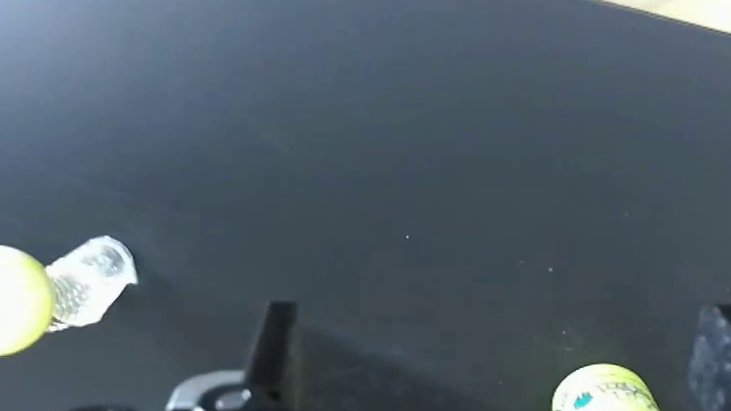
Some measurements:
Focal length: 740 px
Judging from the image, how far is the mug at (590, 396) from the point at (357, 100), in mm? 303mm.
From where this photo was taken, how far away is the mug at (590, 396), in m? 0.590m.
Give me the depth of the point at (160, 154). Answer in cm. 60.8cm.
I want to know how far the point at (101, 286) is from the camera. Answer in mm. 595mm.
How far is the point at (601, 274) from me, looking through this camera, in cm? 60.5cm.
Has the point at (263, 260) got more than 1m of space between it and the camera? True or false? False.
